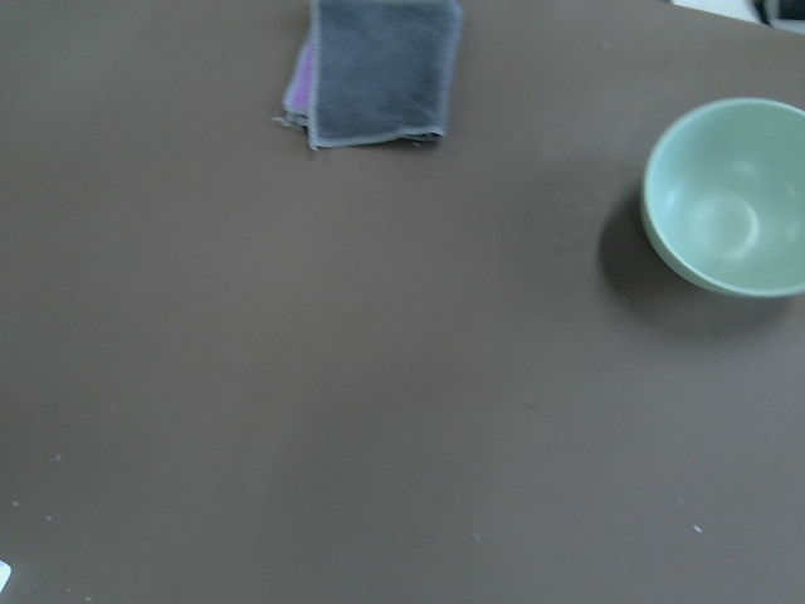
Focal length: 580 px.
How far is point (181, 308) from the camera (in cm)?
43.9
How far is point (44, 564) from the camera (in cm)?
40.3
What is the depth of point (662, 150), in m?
0.374
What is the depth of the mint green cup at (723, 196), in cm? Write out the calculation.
Physical span: about 12.6 cm
Opposite edges: (723, 101), (723, 292)
Span in the image = 292 - 101 = 191 px
Depth = focal length * physical span / span in the image = 580 * 12.6 / 191 = 38.3 cm
